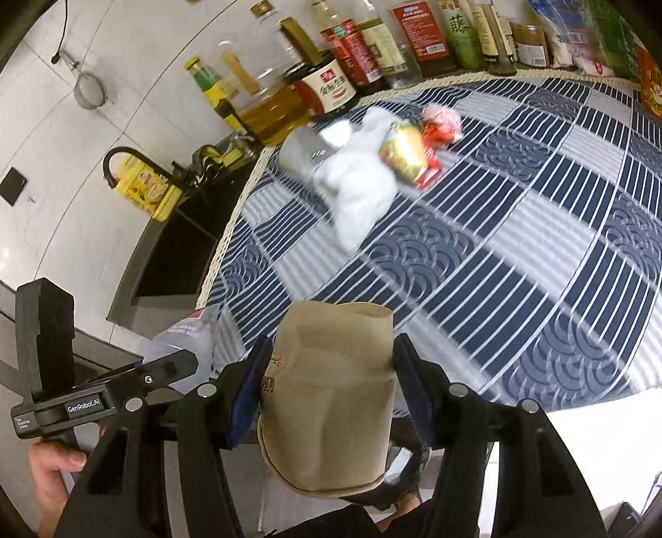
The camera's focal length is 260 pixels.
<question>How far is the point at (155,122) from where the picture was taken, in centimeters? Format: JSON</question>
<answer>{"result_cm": 55.1}</answer>
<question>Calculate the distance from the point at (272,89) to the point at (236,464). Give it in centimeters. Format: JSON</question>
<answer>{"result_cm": 126.1}</answer>
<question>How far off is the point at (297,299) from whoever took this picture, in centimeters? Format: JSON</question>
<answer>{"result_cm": 24.4}</answer>
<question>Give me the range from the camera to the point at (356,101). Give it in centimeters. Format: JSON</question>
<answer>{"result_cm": 39.4}</answer>
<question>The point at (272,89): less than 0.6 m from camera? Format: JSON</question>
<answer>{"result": true}</answer>
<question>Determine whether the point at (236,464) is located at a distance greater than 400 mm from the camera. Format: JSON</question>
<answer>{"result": true}</answer>
